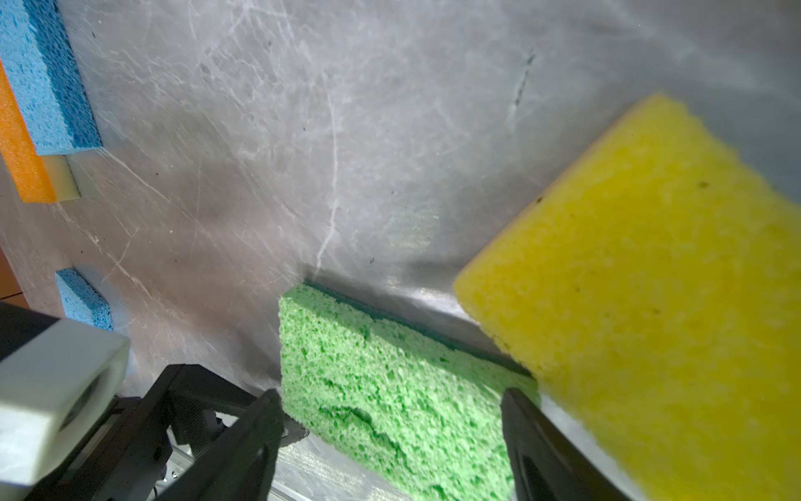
the green sponge at pixel <399, 399> side-to-side offset relative to the gripper - Right by 0.4 cm.
the thick yellow sponge at pixel <635, 287> left/right of gripper - Right.
the green sponge at pixel <399, 399> depth along approach from the gripper tips - 1.5 cm.
